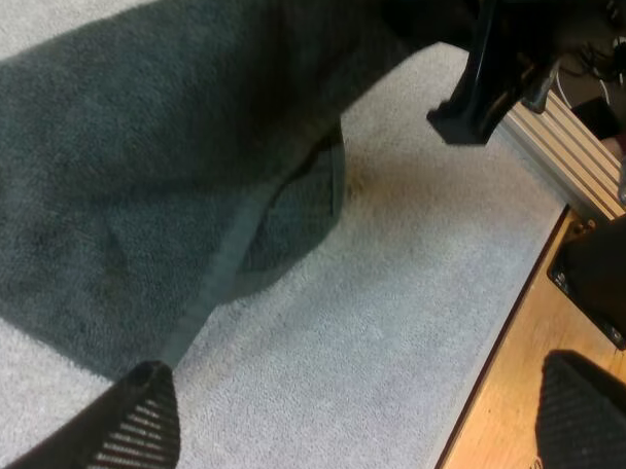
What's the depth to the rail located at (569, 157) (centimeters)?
53.3 centimetres
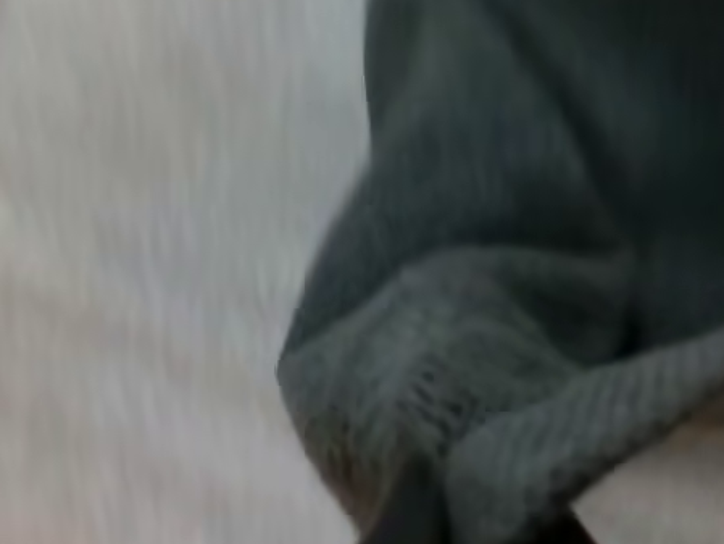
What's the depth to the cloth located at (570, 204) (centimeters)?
27.8 centimetres
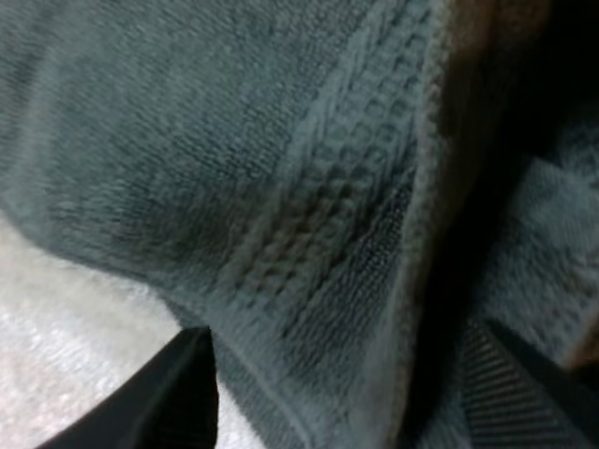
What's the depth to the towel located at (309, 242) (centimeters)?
15.4 centimetres
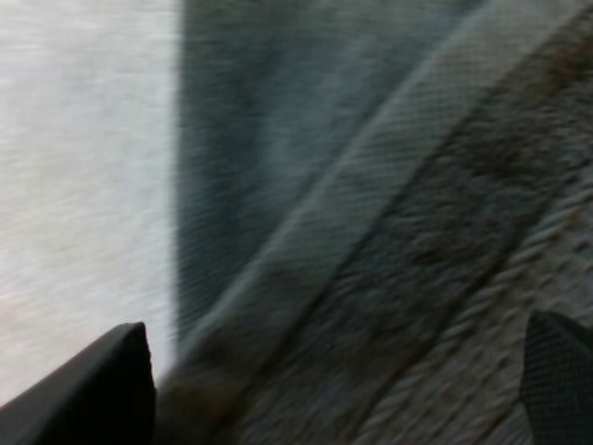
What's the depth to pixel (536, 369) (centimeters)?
11.4 centimetres
